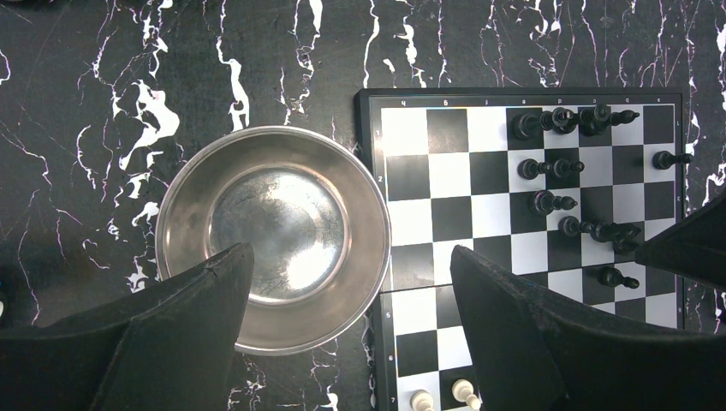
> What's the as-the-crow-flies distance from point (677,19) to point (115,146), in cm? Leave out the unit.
46.5
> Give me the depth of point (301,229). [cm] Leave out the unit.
26.0
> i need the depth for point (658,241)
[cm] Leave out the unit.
26.1
